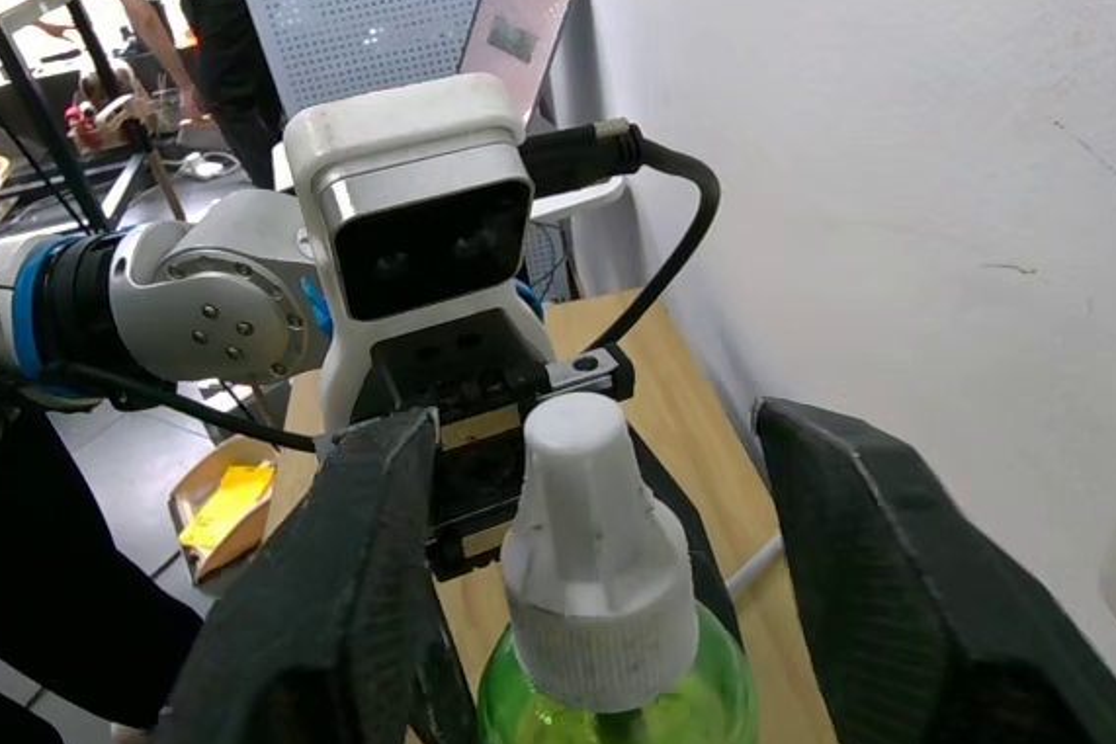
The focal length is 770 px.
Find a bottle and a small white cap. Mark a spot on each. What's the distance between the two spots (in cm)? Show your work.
Bottle: at (618, 692), depth ≈ 10.2 cm
Small white cap: at (597, 555), depth ≈ 9.6 cm
Gap in the image plane ≈ 2.0 cm
Depth gap = 10.2 − 9.6 = 0.6 cm
Distance = √(gap in the image plane² + depth gap²) = √(2.0² + 0.6²) = 2.1 cm
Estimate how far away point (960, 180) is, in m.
0.25
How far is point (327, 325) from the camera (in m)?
0.24
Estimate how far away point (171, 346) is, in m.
0.24
